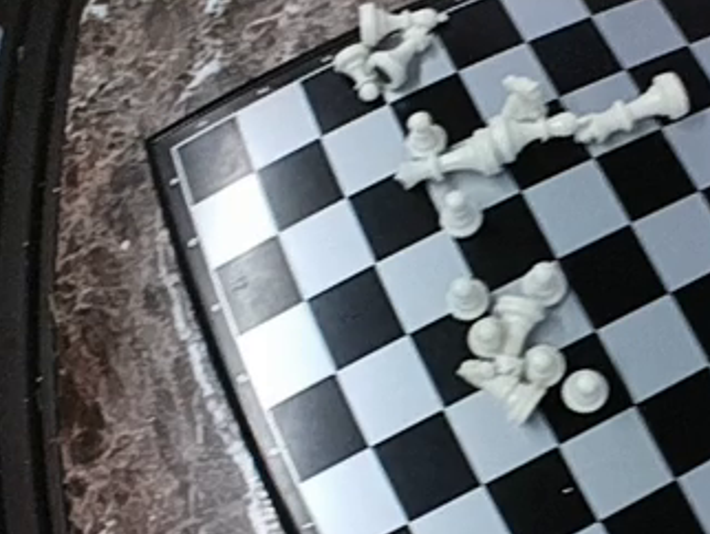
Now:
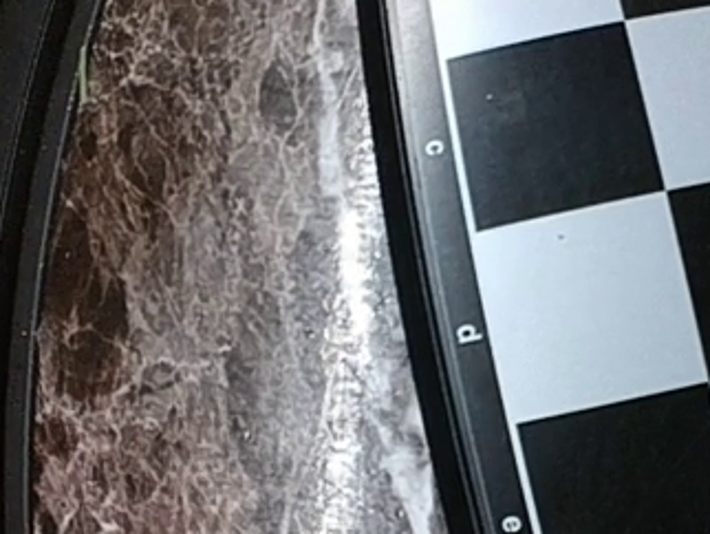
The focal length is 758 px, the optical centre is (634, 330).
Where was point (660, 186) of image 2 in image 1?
[302, 299]
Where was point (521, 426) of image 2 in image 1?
[270, 410]
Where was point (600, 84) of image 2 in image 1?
[273, 264]
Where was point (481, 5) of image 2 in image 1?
[222, 242]
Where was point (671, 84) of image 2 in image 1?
[300, 255]
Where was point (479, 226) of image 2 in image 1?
[239, 334]
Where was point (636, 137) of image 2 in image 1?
[290, 283]
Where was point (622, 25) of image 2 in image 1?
[278, 236]
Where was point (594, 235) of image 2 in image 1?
[281, 326]
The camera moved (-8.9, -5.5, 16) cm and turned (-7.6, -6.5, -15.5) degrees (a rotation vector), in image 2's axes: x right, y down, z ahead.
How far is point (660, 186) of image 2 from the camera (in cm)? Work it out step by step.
In image 1: (302, 299)
Lens distortion: too large to triangulate
Depth by eye ~ 12.2 cm
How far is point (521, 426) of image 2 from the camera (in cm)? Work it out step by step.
In image 1: (270, 410)
Lens distortion: too large to triangulate
Depth by eye ~ 11.9 cm
